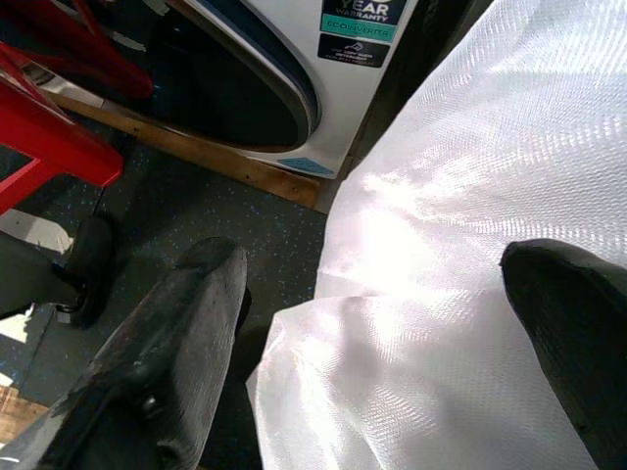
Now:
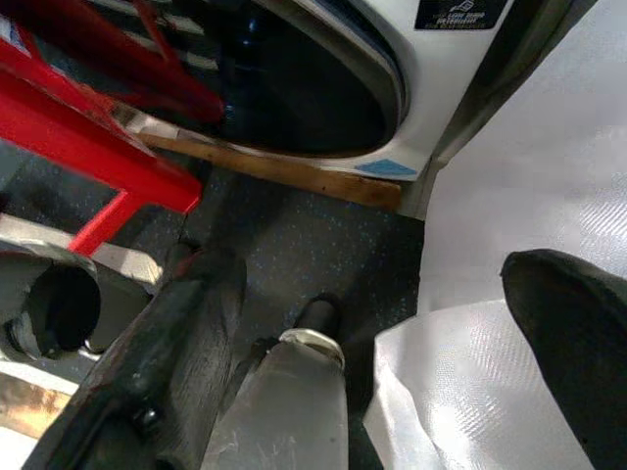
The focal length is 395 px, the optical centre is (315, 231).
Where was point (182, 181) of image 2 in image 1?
[103, 154]
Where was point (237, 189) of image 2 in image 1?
[160, 168]
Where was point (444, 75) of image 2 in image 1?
[346, 97]
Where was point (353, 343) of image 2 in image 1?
[259, 324]
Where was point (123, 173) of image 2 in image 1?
[38, 140]
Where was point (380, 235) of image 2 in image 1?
[294, 227]
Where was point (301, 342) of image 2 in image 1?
hidden
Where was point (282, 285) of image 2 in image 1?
hidden
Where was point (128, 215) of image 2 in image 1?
[40, 183]
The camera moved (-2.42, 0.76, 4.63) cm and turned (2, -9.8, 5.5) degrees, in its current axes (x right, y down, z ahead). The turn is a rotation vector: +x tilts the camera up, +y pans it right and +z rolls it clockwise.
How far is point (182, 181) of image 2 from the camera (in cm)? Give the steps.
Match in image 1: (103, 154)
Lens distortion: small
With the camera's turn undone = (103, 154) rotated by (-2, 9.8, -5.5) degrees = (179, 189)
Parallax in y = 189 − 181 = 8 px, too small to triangulate
Depth ≈ 64.7 cm
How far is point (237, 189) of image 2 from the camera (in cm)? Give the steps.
Match in image 1: (160, 168)
Lens distortion: small
With the camera's turn undone = (160, 168) rotated by (-2, 9.8, -5.5) degrees = (230, 196)
Parallax in x = 230 − 237 = -7 px, too small to triangulate
Depth ≈ 69.1 cm
